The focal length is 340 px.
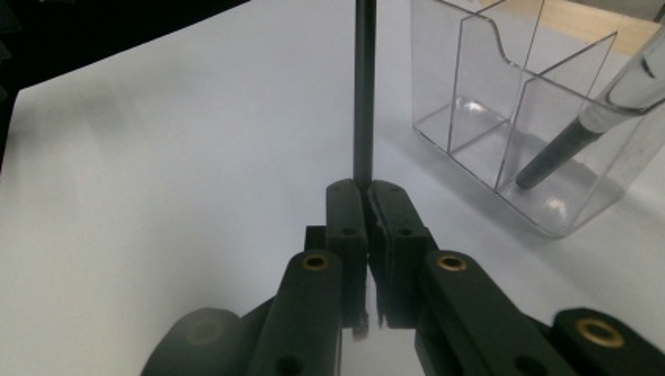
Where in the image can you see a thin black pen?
(364, 94)

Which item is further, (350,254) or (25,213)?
(25,213)

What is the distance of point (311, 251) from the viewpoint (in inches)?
2.91

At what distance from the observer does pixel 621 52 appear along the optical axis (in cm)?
16.3

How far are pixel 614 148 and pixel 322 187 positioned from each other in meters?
0.158

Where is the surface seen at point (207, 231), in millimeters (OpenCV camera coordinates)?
(-84, 30, 230)

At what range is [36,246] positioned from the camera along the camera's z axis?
250 mm

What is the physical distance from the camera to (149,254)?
0.743ft

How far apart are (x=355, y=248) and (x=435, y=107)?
169mm

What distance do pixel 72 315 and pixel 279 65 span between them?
0.275 meters

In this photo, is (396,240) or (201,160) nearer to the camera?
(396,240)

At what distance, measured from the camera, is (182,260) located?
8.60 inches

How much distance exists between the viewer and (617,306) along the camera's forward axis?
15.7cm

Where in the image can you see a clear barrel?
(584,133)

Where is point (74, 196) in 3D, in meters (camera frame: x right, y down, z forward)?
(-0.212, 0.008, 0.279)

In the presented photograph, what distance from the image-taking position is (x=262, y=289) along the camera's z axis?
196 mm

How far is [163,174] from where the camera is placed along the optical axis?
0.909 feet

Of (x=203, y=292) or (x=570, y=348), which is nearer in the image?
(x=570, y=348)

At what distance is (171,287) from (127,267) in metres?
0.041
